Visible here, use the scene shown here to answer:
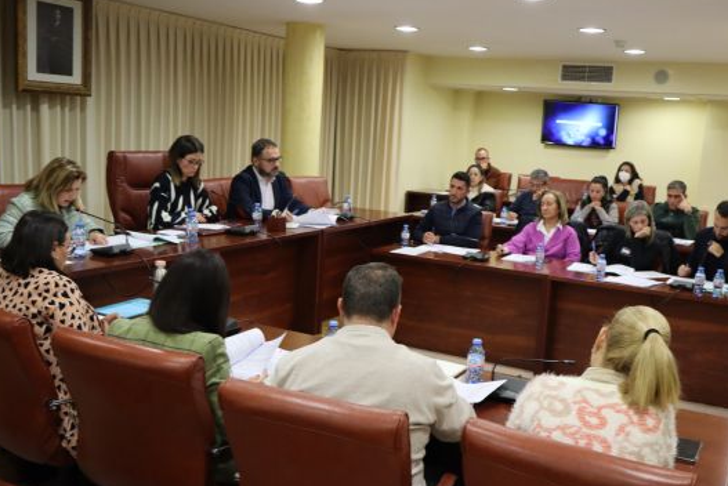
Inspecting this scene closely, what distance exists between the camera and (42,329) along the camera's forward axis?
236cm

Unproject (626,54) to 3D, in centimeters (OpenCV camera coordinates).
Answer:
(251, -180, 722)

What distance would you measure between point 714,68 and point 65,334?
7221mm

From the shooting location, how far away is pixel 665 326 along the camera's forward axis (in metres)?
1.86

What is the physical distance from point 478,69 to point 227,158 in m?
3.09

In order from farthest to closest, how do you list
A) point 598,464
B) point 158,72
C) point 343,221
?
point 158,72
point 343,221
point 598,464

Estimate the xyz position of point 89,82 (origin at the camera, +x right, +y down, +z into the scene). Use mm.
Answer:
(-2017, -1181, 5620)

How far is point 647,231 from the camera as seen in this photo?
16.2ft

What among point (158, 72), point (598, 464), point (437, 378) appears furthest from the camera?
point (158, 72)

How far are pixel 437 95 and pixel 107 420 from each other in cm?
786

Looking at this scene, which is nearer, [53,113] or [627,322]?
[627,322]

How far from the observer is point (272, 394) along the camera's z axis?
1664mm

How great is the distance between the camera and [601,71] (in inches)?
313

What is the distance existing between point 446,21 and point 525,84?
2.75 meters

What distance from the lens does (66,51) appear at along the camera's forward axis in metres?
5.41

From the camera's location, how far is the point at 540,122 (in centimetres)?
978

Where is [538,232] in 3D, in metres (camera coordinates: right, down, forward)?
(1.21, -0.07, 5.21)

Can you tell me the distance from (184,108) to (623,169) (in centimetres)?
458

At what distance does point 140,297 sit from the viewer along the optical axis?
3713 millimetres

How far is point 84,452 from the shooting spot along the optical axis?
2151 mm

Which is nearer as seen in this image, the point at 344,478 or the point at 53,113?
the point at 344,478

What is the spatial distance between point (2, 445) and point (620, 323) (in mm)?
1894

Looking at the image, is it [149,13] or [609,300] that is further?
[149,13]
